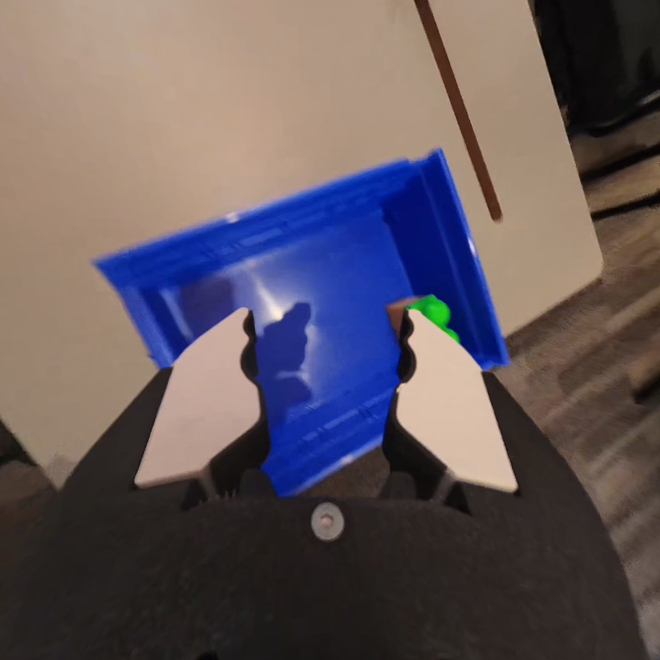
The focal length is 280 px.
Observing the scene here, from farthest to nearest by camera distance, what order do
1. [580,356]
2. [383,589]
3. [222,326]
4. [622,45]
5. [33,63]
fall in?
[580,356] > [622,45] > [33,63] > [222,326] > [383,589]

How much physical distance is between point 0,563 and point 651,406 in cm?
305.0

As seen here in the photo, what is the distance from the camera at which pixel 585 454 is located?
5.015 feet

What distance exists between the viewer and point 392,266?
343mm

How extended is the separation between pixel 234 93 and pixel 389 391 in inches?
13.78

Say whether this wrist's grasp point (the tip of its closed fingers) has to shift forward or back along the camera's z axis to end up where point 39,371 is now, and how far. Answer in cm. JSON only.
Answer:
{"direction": "forward", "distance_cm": 10.9}

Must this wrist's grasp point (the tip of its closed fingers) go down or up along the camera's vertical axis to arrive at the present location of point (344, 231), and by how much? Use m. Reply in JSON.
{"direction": "up", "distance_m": 0.106}

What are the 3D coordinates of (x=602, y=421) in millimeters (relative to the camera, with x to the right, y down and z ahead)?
(1526, 513, 1549)

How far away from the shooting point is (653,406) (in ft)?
5.461

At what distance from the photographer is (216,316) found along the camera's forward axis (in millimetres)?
291

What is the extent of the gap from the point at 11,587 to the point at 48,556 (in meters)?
1.299

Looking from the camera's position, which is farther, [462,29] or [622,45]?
[622,45]

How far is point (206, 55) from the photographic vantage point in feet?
0.910

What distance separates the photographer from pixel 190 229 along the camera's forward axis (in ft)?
0.621

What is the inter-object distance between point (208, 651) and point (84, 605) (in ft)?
0.067

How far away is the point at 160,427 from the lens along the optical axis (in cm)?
6.9

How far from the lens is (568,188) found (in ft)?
1.364

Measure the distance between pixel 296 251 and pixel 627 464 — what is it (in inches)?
94.32

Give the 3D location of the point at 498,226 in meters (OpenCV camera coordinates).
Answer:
(0.235, -0.144, 0.385)

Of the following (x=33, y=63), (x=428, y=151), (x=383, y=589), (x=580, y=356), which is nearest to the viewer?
(x=383, y=589)

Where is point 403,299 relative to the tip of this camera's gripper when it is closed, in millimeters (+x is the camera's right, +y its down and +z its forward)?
(92, -29, 202)

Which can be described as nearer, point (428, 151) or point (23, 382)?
point (23, 382)

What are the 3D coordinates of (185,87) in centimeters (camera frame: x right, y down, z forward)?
(-14.3, -24.0, 27.4)

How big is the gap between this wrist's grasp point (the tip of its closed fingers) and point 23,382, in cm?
30.1

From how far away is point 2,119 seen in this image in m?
0.237

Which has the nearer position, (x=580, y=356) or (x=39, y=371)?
(x=39, y=371)

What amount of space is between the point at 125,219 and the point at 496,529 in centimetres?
34.3
